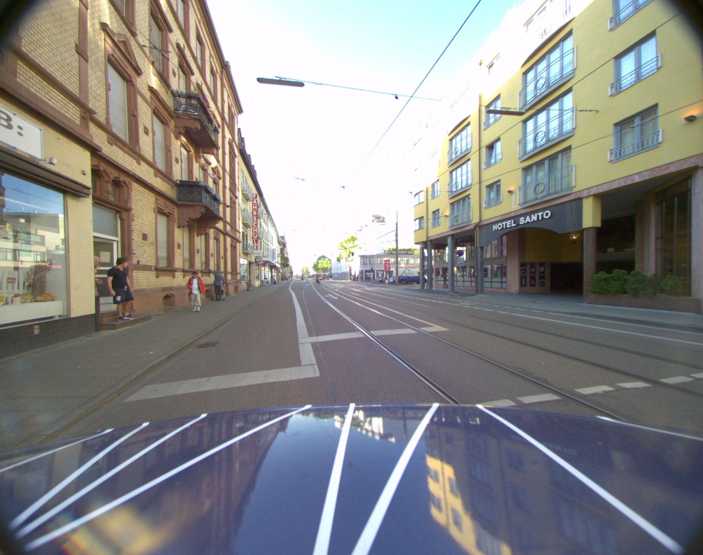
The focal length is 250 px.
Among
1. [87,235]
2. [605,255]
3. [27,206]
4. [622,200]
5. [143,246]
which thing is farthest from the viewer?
[605,255]

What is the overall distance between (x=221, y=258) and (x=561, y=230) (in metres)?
20.1

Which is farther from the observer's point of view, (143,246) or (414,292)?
(414,292)

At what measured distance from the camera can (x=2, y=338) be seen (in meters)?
4.20

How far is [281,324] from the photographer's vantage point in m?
8.81

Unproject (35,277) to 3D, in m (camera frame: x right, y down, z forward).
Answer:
(-6.41, -0.05, 4.99)

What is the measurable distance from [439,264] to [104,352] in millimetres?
27504

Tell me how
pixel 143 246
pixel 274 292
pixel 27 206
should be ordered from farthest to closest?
1. pixel 274 292
2. pixel 143 246
3. pixel 27 206

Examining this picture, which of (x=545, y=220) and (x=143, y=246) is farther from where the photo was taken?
(x=545, y=220)

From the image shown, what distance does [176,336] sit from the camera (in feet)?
21.8

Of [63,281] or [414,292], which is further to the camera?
[414,292]

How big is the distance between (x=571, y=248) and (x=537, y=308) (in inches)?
419

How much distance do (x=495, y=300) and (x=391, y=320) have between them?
9761 millimetres

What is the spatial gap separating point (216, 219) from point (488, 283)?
20459 millimetres

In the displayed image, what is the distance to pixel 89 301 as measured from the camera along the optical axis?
5.94 meters

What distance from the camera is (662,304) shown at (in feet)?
29.4

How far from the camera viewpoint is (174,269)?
1048 cm

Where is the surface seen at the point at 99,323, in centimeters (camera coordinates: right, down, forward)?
(-646, 109, 629)

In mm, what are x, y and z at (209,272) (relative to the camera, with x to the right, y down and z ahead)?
(-8262, -448, 14233)

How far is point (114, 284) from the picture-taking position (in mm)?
6520

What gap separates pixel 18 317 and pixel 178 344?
2557mm

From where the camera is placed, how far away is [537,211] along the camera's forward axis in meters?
13.6

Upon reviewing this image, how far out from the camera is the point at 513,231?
18368mm
